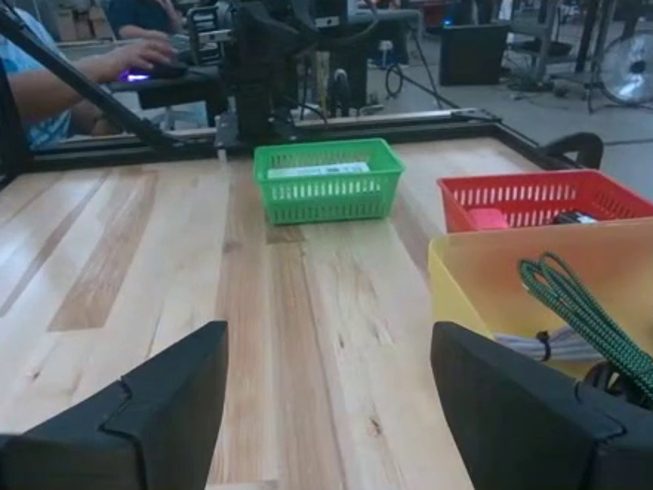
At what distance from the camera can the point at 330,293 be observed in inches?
15.71

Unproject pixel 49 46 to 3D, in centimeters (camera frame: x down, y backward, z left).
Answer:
(-27.5, -63.7, 38.3)

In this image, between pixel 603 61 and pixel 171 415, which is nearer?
pixel 171 415

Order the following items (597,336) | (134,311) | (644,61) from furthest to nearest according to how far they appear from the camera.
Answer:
(644,61) > (134,311) > (597,336)

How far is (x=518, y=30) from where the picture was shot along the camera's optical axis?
15.632ft

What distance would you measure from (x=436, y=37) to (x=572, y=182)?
4926 millimetres

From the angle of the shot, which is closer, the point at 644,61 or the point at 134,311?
the point at 134,311

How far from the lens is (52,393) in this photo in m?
0.301

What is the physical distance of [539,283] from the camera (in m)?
0.326

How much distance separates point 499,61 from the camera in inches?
187.96

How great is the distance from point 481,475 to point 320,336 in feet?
0.878

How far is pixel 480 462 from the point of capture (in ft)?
0.285

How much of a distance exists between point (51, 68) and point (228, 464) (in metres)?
0.620

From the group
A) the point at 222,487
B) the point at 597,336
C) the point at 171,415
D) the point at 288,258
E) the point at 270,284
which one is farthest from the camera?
the point at 288,258

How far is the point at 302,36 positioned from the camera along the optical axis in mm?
489

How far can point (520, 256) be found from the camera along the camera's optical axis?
0.354 meters

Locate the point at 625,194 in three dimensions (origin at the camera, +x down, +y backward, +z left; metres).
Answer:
(-0.042, -0.427, -0.251)

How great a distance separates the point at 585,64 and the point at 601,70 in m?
0.500

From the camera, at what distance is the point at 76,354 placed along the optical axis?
335 mm

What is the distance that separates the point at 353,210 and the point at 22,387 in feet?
1.103

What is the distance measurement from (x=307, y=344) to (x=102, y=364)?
0.477 ft

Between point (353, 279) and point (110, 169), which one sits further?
point (110, 169)

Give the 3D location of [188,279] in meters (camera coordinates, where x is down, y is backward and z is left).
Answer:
(0.031, -0.422, 0.124)
